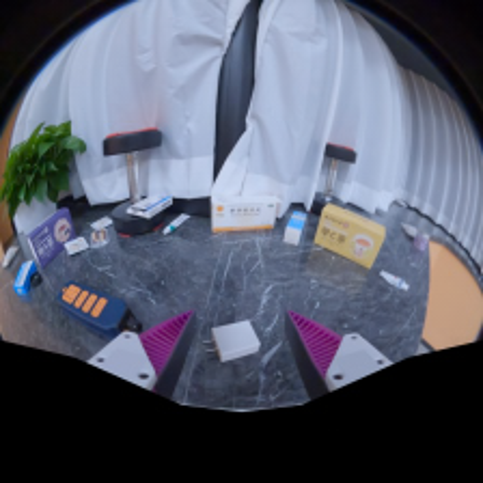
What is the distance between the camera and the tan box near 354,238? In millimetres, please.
Seen from the camera, the tan box near 354,238 lies at a depth of 397 mm.
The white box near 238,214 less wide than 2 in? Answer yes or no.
no
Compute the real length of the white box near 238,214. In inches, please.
At its longest, the white box near 238,214 measures roughly 6.6 in.
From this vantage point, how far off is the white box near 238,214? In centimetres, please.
Relative to the camera, the white box near 238,214 sits at a depth of 47.9 cm.
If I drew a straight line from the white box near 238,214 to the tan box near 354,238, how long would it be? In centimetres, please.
The actual distance between the white box near 238,214 and the tan box near 354,238 is close to 29.9 cm.
